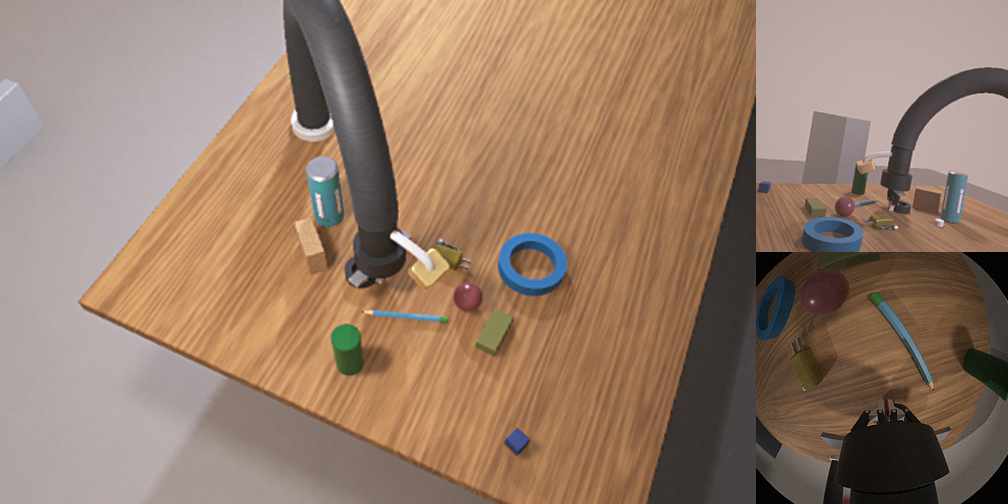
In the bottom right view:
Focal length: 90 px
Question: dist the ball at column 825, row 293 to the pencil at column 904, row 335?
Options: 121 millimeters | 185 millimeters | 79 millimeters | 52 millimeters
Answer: 79 millimeters

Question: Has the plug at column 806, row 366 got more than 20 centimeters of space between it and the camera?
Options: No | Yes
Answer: No

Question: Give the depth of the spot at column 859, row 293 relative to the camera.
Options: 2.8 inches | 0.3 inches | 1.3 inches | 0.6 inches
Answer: 2.8 inches

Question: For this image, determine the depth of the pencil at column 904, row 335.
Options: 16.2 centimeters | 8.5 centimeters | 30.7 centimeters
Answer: 8.5 centimeters

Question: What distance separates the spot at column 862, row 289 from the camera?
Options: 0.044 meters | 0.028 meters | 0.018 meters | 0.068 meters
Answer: 0.068 meters

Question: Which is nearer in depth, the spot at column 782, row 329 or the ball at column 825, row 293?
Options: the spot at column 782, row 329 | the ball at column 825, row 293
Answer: the ball at column 825, row 293

